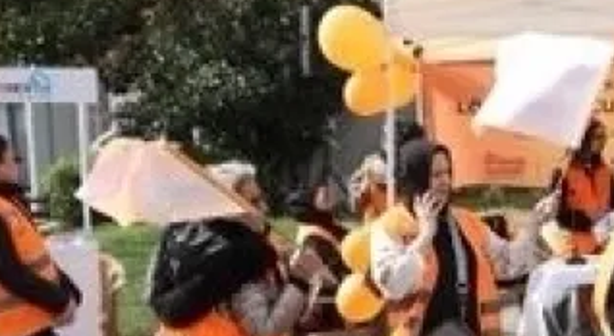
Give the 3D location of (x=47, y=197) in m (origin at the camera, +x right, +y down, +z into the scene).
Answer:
(-4.19, 0.50, 24.85)

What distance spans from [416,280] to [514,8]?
8.12 ft

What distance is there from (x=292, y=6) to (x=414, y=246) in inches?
768

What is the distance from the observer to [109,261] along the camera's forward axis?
33.5 feet

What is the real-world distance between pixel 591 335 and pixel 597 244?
1313 mm

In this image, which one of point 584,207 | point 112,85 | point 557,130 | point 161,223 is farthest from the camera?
point 112,85

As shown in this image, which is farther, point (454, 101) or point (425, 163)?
point (454, 101)

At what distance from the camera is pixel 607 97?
12.5m

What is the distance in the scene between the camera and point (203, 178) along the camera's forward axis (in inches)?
206

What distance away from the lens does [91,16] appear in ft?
89.7

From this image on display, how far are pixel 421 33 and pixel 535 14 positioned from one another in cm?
60

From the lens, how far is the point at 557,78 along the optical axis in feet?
21.4

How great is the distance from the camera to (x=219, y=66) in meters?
24.6

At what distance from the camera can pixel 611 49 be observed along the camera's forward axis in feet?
23.3

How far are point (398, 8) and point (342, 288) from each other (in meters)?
1.93

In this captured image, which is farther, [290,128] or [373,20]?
[290,128]

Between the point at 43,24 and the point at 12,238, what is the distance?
20.9 meters

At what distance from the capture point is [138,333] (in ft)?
40.4

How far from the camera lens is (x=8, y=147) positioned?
22.6 feet

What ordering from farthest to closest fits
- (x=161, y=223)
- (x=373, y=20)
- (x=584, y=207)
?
(x=584, y=207)
(x=373, y=20)
(x=161, y=223)

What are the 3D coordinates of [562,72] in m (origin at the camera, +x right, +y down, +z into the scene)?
(1.12, -0.42, 6.56)

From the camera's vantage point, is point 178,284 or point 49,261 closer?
point 178,284

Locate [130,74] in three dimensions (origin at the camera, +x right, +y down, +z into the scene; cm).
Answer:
(-305, -162, 2655)
